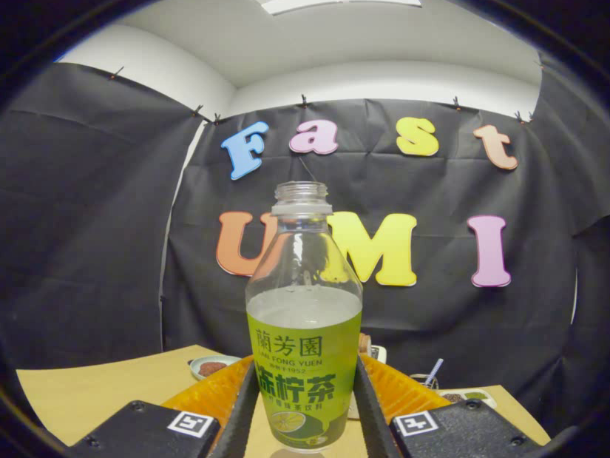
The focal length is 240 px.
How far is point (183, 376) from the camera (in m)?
0.57
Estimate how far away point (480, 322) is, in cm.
62.9
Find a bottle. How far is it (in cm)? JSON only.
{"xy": [303, 289], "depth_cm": 11.5}
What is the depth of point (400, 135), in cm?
82.6
